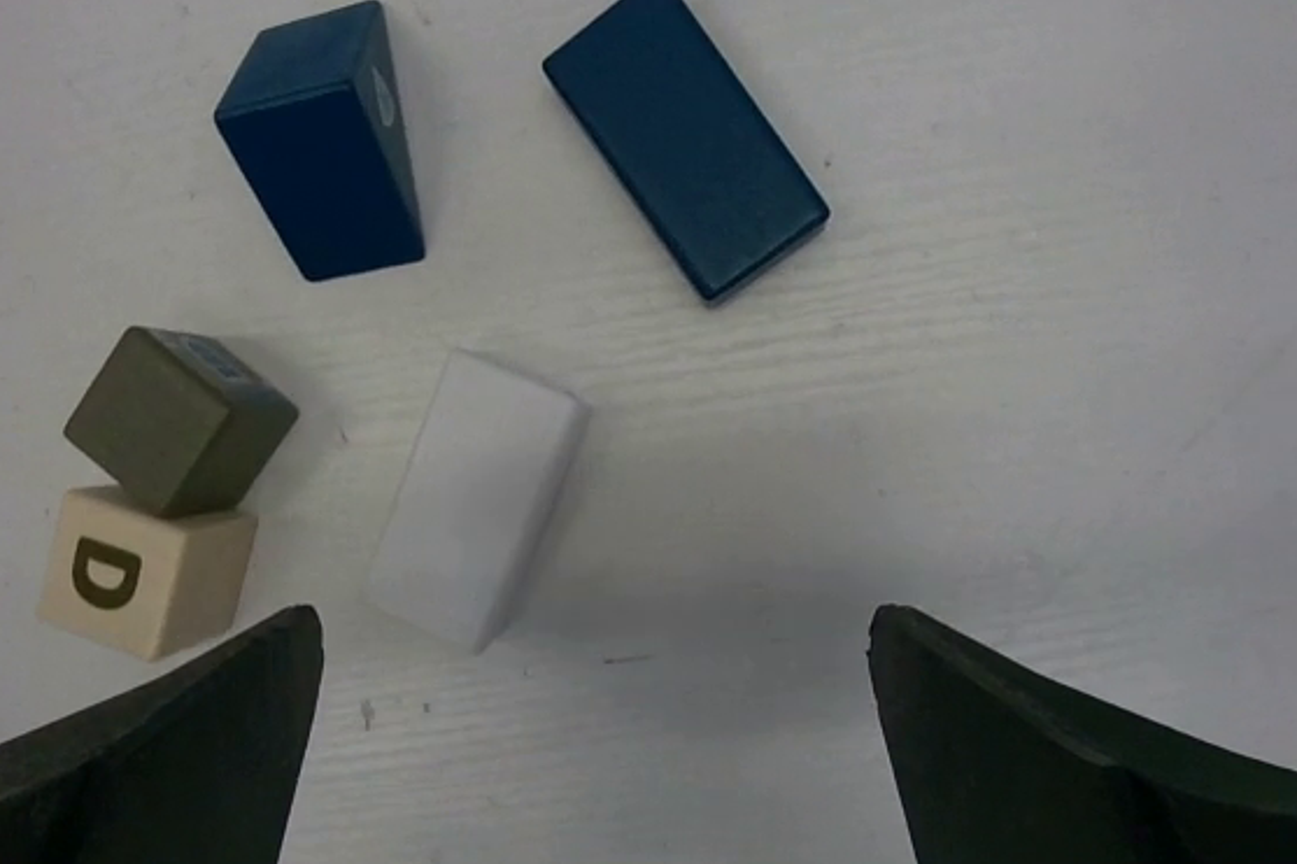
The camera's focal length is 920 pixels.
Quick question, how long is the white block seen at (478, 497)? Answer in centimeters. Answer in JSON.
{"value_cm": 5.9}
How far apart are the white block seen at (478, 497) and the lettered cube seen at (150, 569) in real space, point to point? Answer in centimeters. Answer in JSON.
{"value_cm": 6.8}
Could you estimate how far the white block seen at (478, 497) is from the camera? Answer in centimeters. Answer in JSON.
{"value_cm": 19.2}
What's the minimum gripper opening that fits around the white block seen at (478, 497)? Answer in centimeters. Answer in JSON.
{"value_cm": 3.1}
